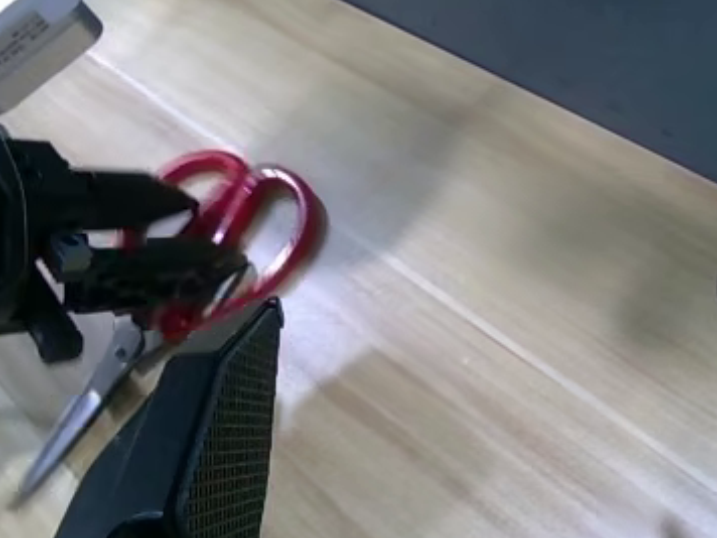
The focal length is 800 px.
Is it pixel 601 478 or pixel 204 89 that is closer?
pixel 601 478

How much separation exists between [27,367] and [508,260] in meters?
0.198

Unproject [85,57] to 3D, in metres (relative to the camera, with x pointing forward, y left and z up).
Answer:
(0.429, 0.140, 0.110)

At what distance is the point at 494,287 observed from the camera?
290mm

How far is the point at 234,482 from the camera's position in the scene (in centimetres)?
10.1

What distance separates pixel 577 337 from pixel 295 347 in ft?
0.344

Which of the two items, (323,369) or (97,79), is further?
(97,79)

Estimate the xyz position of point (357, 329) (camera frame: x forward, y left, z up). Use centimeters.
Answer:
(29.9, 0.0, -2.3)

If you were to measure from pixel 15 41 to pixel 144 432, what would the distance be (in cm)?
17.0

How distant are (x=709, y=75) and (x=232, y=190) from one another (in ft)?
0.637

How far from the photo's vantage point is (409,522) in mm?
258

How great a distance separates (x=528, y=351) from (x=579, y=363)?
18 mm

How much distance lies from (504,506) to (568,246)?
0.098 metres

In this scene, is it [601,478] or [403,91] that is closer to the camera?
[601,478]

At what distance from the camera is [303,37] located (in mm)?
390

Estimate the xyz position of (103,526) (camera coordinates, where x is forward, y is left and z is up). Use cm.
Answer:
(8.1, 2.5, -2.5)

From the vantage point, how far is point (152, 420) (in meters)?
0.095

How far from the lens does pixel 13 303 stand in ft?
0.867

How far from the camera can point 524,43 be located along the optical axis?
305 millimetres

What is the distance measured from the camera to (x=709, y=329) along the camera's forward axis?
25.7cm

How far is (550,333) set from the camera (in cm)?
27.4
